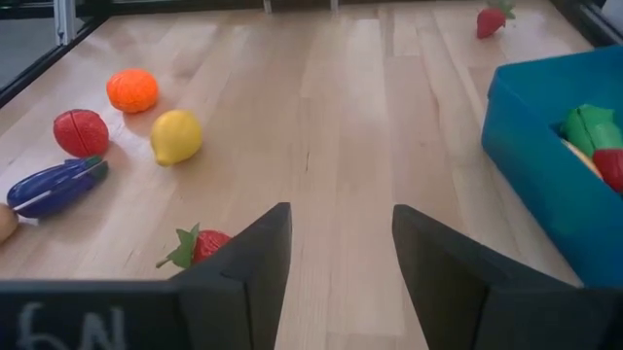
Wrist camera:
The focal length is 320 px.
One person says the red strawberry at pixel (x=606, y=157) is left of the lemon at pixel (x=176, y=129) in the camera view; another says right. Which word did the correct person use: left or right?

Right.

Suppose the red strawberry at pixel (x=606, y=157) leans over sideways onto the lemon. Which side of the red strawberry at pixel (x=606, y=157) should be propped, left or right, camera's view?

Left.

